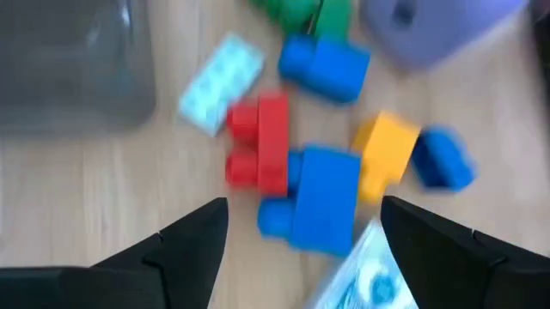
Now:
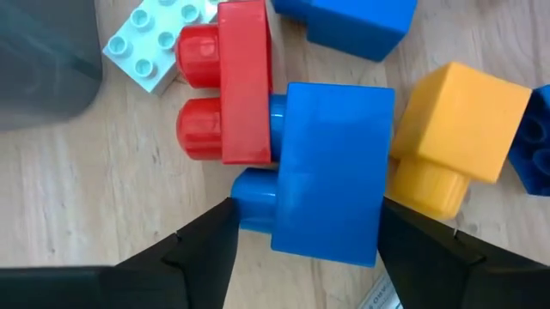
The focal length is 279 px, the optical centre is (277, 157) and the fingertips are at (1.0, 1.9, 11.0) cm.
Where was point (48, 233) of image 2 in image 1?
[103, 217]
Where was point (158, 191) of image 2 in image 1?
[193, 191]
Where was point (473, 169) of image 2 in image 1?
[389, 168]
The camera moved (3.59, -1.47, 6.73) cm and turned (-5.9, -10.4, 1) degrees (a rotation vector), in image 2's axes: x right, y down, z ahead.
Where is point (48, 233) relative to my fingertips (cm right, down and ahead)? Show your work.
In image 1: (103, 217)
Lens distortion: small
With the camera's turn undone = (103, 217) rotated by (5.9, 10.4, -1) degrees = (170, 186)
Shift in x = 170 - 48 = 122 px
Pixels from centre = 170 - 277 = -107 px
Depth = (focal length * move right - pixels from centre * move ahead) / shift = (279 * 3.59 - (-107) * 6.73) / 122 = (1001.61 - (-720.11)) / 122 = 1721.72 / 122 = 14.1 cm
Right of the camera = (x - centre x) * depth / focal length = (48 - 277) * 14.1 / 279 = -11.6 cm
Down from the camera = (y - centre y) * depth / focal length = (233 - 157) * 14.1 / 279 = 3.8 cm
From the fingertips = (right, down, depth) - fingertips = (-11.6, 3.8, 14.1) - (1.0, 1.9, 11.0) = (-12.6, 1.9, 3.1) cm
If I closed now, would that point be between the fingertips? no
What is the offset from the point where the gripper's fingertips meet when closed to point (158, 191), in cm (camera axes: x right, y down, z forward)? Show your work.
In image 1: (193, 191)
Lens distortion: small
With the camera's turn undone = (193, 191) rotated by (5.9, 10.4, -1) degrees = (247, 162)
Shift in x = 247 - 158 = 89 px
Pixels from centre = 247 - 277 = -30 px
Depth = (focal length * move right - pixels from centre * move ahead) / shift = (279 * 3.59 - (-30) * 6.73) / 89 = (1001.61 - (-201.9)) / 89 = 1203.51 / 89 = 13.5 cm
Right of the camera = (x - centre x) * depth / focal length = (158 - 277) * 13.5 / 279 = -5.8 cm
Down from the camera = (y - centre y) * depth / focal length = (191 - 157) * 13.5 / 279 = 1.6 cm
From the fingertips = (right, down, depth) - fingertips = (-5.8, 1.6, 13.5) - (1.0, 1.9, 11.0) = (-6.8, -0.3, 2.5) cm
If I closed now, would that point be between the fingertips? no
